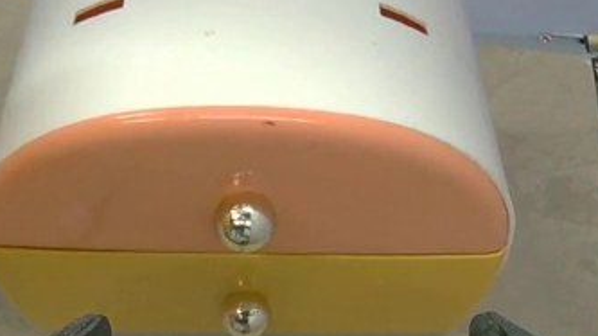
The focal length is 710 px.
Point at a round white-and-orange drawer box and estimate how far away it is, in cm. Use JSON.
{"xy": [245, 168], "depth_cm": 24.3}
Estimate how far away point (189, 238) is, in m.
0.279
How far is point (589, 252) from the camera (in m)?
0.508
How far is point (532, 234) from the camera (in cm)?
51.3
